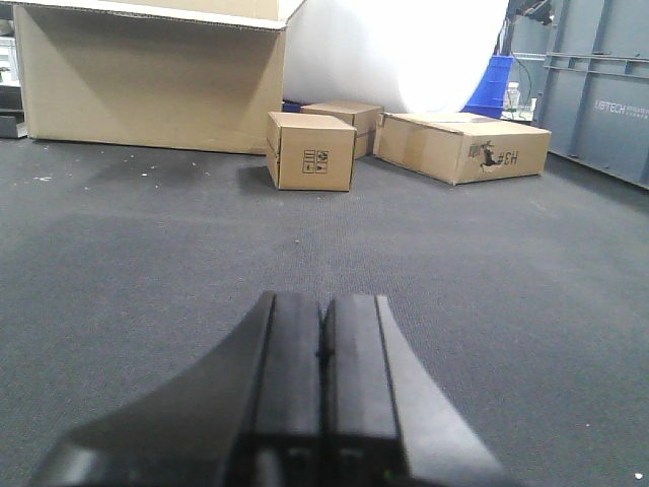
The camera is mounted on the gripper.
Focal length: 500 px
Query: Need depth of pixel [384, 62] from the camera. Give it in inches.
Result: about 39.4in
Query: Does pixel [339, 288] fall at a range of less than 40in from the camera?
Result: yes
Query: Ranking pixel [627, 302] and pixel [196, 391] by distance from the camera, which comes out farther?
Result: pixel [627, 302]
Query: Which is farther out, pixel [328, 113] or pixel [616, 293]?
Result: pixel [328, 113]
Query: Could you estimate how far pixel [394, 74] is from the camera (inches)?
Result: about 39.5in
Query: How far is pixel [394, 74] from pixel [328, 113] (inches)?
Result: about 6.7in
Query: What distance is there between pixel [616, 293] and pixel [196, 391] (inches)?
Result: about 20.9in
